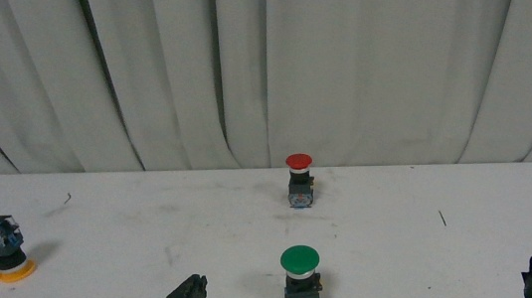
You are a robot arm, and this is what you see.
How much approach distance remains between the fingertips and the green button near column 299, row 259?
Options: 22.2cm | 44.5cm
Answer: 22.2cm
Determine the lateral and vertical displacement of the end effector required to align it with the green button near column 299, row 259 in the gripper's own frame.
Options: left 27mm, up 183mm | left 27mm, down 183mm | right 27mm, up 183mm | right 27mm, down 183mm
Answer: left 27mm, down 183mm
